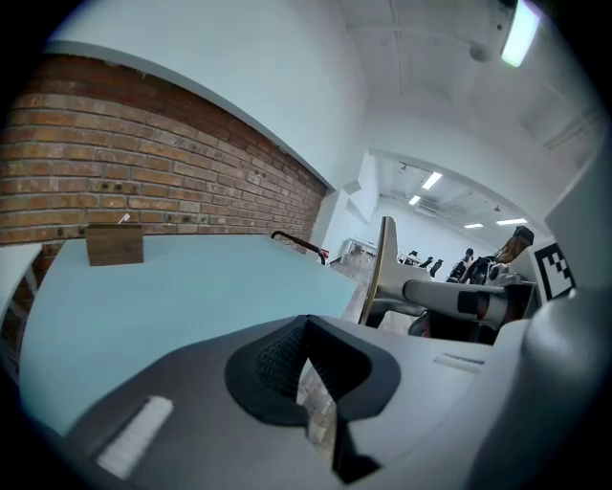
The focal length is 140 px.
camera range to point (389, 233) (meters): 0.16
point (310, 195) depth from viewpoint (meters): 1.51
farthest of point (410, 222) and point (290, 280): point (410, 222)
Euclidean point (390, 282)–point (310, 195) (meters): 1.48
